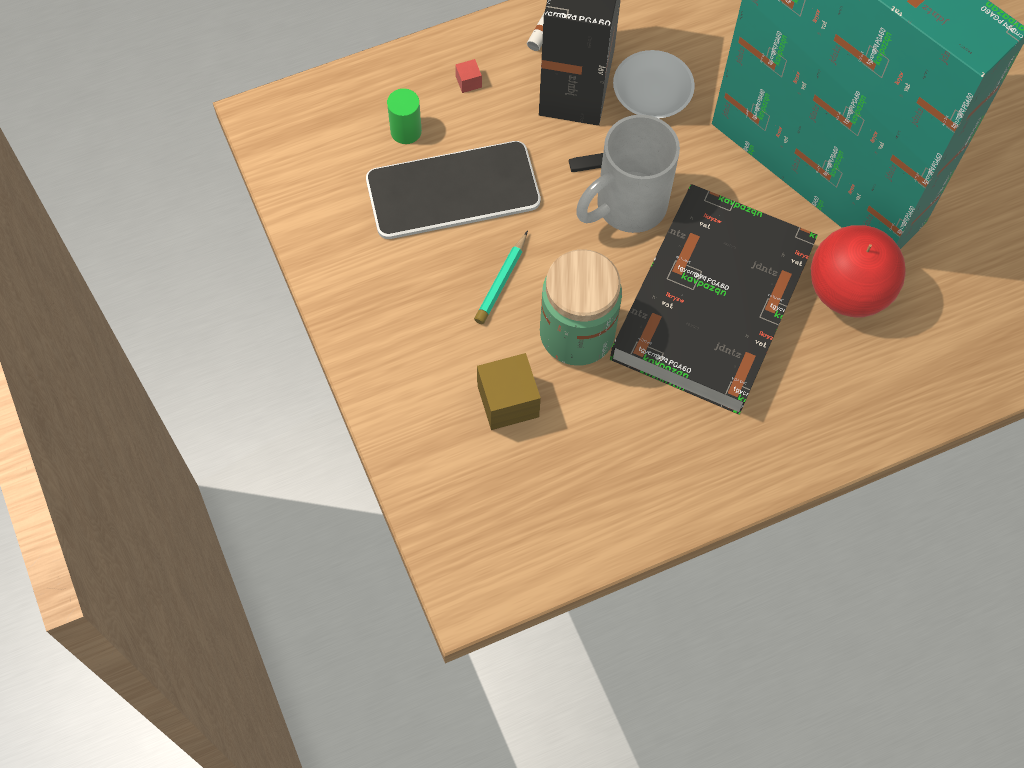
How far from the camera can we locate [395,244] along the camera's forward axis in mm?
1393

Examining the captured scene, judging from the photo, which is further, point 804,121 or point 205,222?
point 205,222

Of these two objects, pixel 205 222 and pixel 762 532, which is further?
pixel 205 222

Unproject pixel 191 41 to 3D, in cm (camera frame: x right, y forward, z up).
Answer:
(-56.5, 261.8, 60.4)

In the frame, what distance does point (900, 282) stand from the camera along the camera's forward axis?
52.03 inches

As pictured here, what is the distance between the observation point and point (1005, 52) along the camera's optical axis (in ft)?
3.690

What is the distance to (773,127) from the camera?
4.503ft

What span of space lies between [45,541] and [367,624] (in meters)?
1.447

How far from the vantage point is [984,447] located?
233.4 centimetres

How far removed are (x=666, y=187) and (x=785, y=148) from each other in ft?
0.418

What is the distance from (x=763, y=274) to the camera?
1352 mm

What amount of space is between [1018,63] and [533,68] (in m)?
0.484

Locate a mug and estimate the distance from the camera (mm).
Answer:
(625,191), 1337 mm

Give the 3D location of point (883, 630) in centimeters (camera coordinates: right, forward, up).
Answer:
(55.5, 221.7, -36.8)

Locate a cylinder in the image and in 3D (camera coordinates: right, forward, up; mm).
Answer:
(404,116), at (-101, 1392, 251)

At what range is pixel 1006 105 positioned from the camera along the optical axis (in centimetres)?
146.2

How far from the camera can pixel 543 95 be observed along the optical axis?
1.418 meters

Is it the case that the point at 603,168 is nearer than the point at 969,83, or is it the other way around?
the point at 969,83

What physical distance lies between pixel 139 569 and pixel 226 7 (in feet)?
5.772
